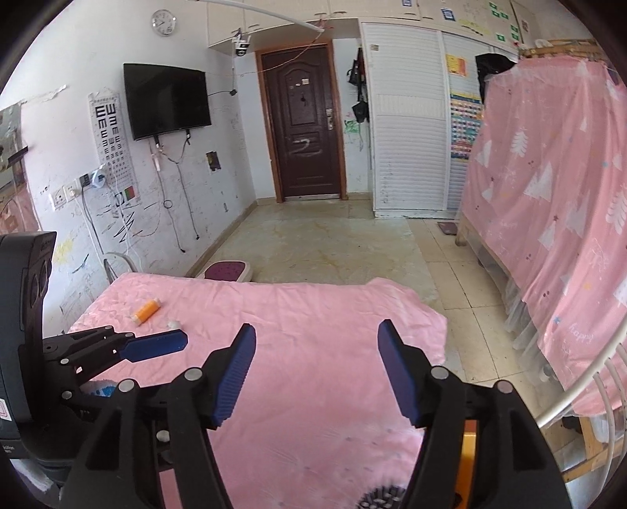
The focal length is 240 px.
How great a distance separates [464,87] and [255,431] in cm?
273.2

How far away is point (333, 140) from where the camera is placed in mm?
2574

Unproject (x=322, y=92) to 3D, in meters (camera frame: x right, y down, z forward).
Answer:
(0.097, -2.019, 2.256)

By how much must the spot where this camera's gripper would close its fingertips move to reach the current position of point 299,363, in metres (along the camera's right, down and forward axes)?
(-0.016, 0.062, 0.103)

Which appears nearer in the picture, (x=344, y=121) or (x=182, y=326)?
(x=182, y=326)

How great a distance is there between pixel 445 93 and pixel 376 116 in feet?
2.488

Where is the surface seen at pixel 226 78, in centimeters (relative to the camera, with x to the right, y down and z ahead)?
(-97.1, -209.2, 192.2)

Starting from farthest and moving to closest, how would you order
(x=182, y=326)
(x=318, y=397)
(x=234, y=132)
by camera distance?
1. (x=234, y=132)
2. (x=182, y=326)
3. (x=318, y=397)

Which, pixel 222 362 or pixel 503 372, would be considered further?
pixel 503 372

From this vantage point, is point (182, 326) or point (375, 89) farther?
point (375, 89)

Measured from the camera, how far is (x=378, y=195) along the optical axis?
2283 millimetres

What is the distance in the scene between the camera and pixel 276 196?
299.3 centimetres

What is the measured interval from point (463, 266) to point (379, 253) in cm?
68.2

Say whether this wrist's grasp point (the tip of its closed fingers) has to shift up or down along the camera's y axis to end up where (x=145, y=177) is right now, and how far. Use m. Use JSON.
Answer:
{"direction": "up", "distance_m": 0.617}

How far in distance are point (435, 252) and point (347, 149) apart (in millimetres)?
1632

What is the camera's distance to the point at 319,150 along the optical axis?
266.9cm

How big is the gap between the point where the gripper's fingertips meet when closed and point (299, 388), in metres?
0.112

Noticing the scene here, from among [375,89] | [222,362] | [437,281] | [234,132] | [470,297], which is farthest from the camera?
[234,132]

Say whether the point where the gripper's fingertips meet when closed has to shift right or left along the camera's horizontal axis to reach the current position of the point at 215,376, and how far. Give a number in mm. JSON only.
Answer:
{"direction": "left", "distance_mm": 37}

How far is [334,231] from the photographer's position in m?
2.208

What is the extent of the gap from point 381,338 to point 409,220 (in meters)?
2.414

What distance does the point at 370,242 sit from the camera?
6.508 ft

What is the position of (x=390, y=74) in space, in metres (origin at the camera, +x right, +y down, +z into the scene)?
(0.686, -1.728, 1.555)

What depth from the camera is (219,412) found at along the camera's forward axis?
6.4 centimetres

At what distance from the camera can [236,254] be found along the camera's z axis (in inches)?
80.48

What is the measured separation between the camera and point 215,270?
1620mm

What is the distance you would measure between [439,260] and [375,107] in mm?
1450
